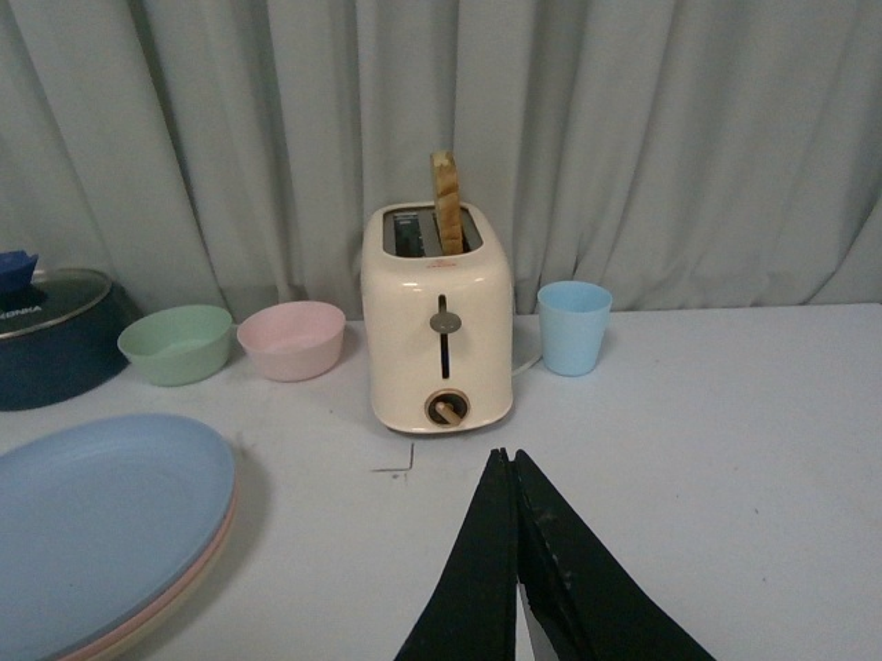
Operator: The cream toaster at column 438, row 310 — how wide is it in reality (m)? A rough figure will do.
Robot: about 0.12 m
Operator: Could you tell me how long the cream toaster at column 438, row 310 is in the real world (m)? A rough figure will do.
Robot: about 0.20 m
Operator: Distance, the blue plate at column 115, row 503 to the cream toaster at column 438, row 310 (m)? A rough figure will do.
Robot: about 0.31 m
